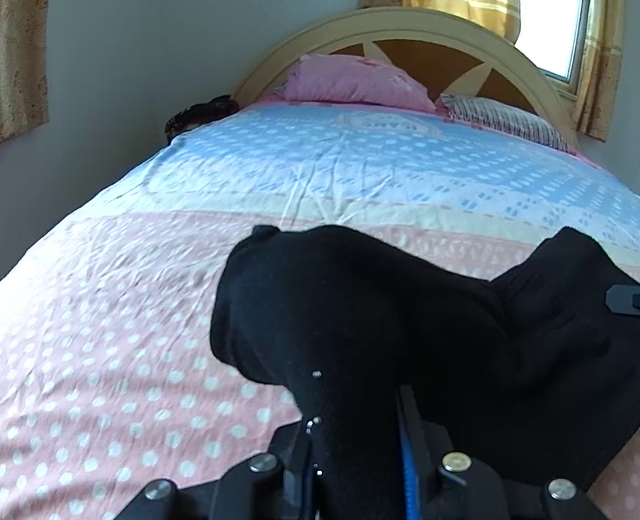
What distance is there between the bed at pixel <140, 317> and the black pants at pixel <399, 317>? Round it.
~0.22 m

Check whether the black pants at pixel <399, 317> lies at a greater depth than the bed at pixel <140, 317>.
No

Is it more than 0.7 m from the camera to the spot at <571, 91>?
Yes

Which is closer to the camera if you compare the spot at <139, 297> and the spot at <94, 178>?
The spot at <139, 297>

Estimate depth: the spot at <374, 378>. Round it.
~0.10 m

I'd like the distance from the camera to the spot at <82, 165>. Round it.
~1.22 m

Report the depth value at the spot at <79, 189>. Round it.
~1.22 m

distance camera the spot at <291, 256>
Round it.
~0.13 m

